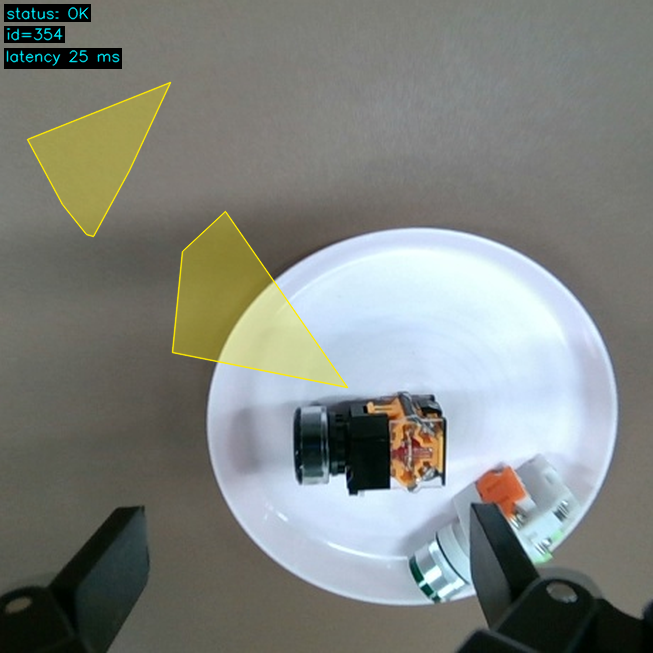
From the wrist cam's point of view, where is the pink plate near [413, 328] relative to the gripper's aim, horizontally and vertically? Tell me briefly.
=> Move 4 cm right and 4 cm up to align with the pink plate near [413, 328].
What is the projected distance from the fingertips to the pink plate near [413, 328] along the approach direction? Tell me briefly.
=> Approx. 10 cm.
